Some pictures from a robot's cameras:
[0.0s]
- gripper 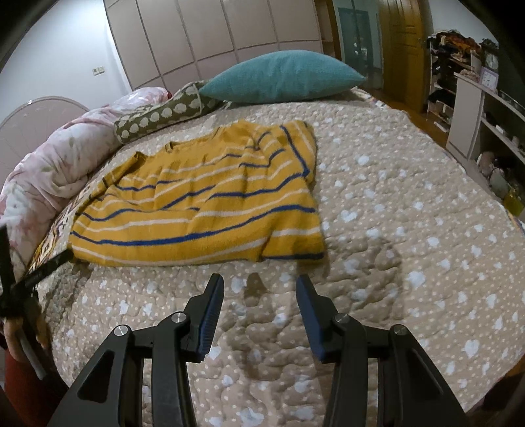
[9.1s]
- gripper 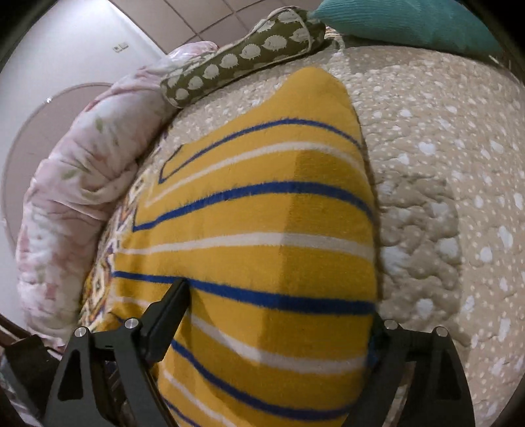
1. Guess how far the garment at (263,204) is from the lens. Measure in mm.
about 81 millimeters
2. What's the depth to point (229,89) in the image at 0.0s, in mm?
about 429 millimeters
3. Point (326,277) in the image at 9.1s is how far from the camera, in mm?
about 67 millimeters
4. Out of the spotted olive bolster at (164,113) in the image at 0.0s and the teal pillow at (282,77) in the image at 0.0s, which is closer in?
the teal pillow
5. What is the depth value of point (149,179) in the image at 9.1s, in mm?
about 343 millimeters
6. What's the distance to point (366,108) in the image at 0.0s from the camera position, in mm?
about 329 millimeters
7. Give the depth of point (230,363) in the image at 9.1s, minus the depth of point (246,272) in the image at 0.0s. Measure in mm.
-103 millimeters
